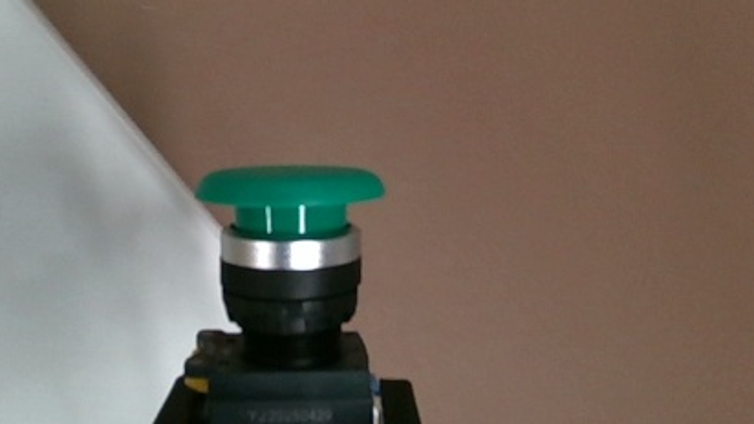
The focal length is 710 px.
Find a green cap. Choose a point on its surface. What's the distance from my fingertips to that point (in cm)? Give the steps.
Where the fingertips would meet: at (298, 421), depth ≈ 16.4 cm
Green cap: at (280, 201), depth ≈ 13.8 cm
Forward = object depth − fingertip depth = 13.8 − 16.4 = -2.6 cm
Right of the fingertips ≈ -0.2 cm
Down from the fingertips ≈ -5.2 cm
Straight-line distance = √(forward² + right² + down²) = √((-2.6)² + (-0.2)² + (-5.2)²) = 5.8 cm
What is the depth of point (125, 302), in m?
0.307
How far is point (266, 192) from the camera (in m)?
0.138
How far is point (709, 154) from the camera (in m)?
0.430
